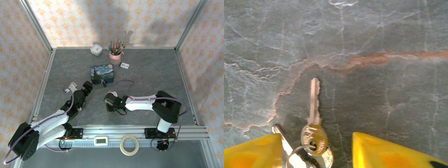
Input: How far does the camera sit from the key located at (314, 98) in cm?
Output: 9.7 cm.
Input: How far to the side of the end effector does the key located at (314, 98) lie in cm?
Output: Left 0.2 cm.
